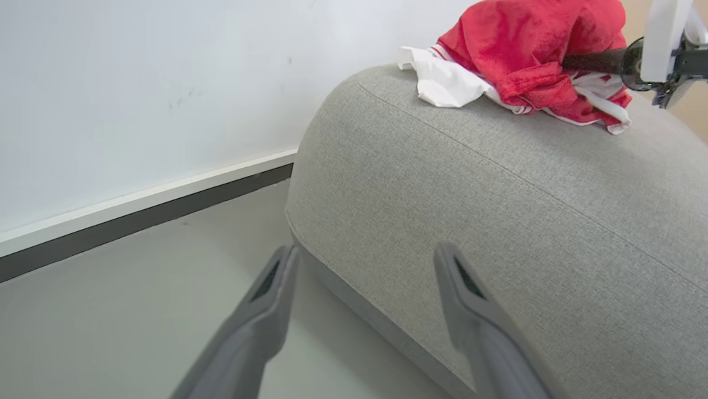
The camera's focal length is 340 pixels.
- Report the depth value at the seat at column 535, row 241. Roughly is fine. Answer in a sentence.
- The seat at column 535, row 241 sits 28 centimeters from the camera.
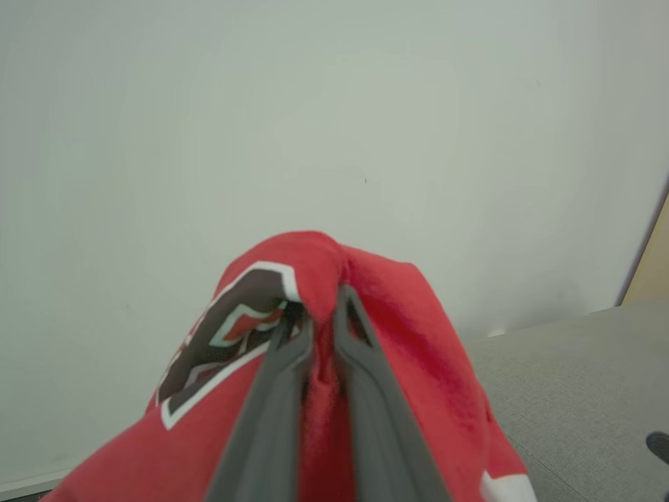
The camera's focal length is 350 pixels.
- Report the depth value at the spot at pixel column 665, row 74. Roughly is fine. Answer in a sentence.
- The spot at pixel column 665, row 74 sits 109 centimeters from the camera.
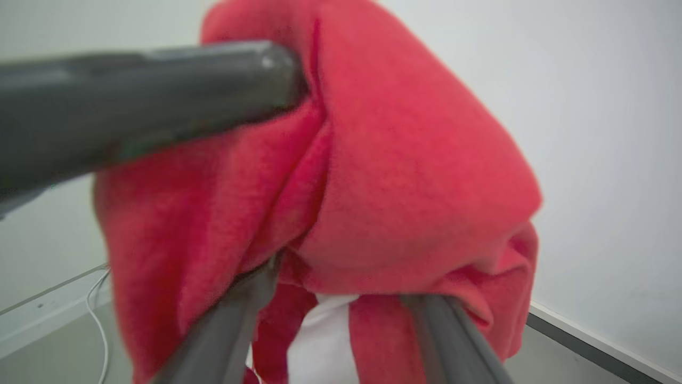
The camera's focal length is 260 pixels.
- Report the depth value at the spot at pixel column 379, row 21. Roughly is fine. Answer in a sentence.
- The spot at pixel column 379, row 21 sits 6 centimeters from the camera.
